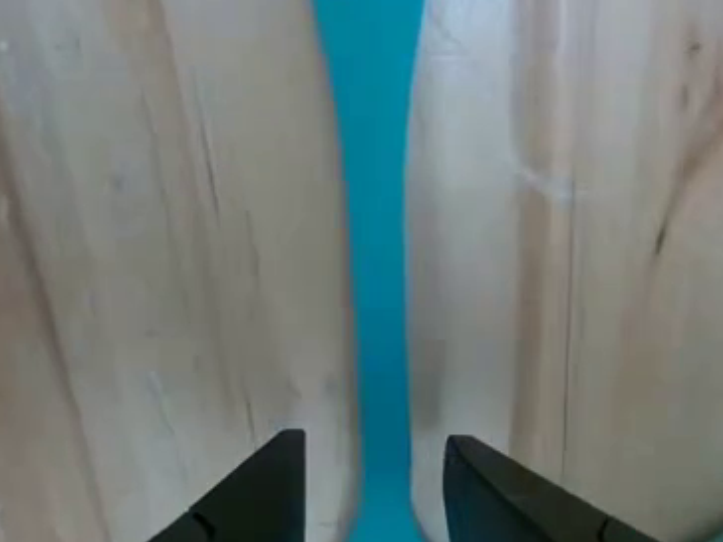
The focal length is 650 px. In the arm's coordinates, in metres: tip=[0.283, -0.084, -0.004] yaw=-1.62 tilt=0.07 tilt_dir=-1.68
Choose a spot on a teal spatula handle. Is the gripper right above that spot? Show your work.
Teal spatula handle: at (370, 288)
Spot straight below the gripper: (373, 434)
Offset right in the image ≈ -0.001 m
Offset up in the image ≈ 0.028 m
Image right, in the arm's axes = (cos(yaw), sin(yaw)) = (cos(-1.62), sin(-1.62)) = (-0.049, -0.999)
Image up, in the arm's axes = (-sin(yaw), cos(yaw)) = (0.999, -0.049)
Move = offset right · image right + offset up · image up = -0.001 · (-0.049, -0.999) + 0.028 · (0.999, -0.049) = (0.028, 0.000) m
Target = tip + move = (0.283, -0.084) + (0.028, 0.000) = (0.311, -0.084) m
Length of the move = √(0.028² + 0.000²) = 0.028 m
Lined up (within 0.02 m)? 0.028 ≥ 0.02, so no
